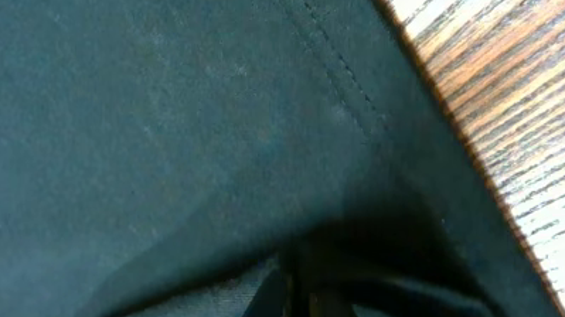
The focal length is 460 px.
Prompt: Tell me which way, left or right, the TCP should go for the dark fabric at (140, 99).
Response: left

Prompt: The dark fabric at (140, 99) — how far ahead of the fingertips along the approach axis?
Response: around 2.3in

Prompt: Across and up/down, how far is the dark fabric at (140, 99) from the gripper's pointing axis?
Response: left 1.9in and up 0.8in

